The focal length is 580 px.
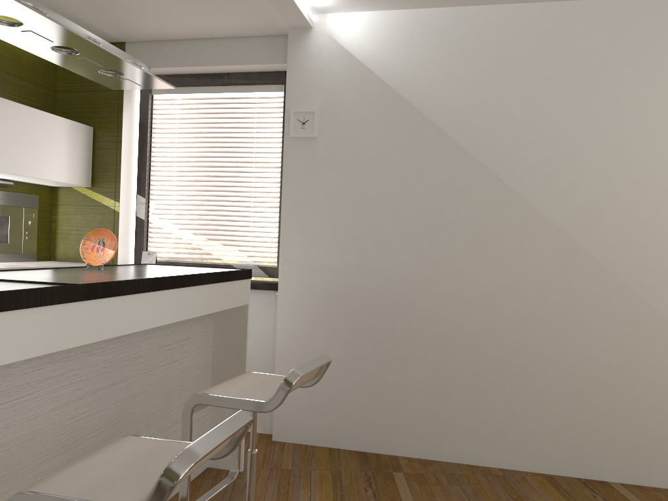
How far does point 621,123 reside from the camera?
10.8ft

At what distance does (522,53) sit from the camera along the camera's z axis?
340cm

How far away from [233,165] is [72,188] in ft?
3.92

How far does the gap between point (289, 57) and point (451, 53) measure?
3.36 ft

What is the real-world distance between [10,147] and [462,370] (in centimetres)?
300

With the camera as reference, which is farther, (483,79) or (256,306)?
(256,306)

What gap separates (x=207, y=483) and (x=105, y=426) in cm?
95

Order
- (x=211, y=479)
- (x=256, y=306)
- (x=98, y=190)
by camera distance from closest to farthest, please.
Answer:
(x=211, y=479)
(x=256, y=306)
(x=98, y=190)

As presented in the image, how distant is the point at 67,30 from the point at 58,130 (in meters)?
2.05

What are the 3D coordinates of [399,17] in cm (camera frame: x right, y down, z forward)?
(40, -143, 357)

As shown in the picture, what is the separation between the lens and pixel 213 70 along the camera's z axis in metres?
4.06

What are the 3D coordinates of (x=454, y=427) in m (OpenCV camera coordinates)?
(0.73, 1.07, 3.50)

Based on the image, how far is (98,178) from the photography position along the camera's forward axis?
13.7 ft

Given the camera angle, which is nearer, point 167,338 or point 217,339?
point 167,338

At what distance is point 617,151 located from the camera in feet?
10.8

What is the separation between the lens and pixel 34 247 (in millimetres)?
4091

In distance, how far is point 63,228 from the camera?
424 cm

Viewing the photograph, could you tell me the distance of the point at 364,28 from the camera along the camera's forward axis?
3.62 metres

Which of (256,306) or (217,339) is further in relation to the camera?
(256,306)

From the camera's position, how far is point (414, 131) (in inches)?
140

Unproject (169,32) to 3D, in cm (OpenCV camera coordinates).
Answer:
(-111, -146, 389)

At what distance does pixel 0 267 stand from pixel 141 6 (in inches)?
68.2

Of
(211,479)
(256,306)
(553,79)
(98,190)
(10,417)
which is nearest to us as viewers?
(10,417)
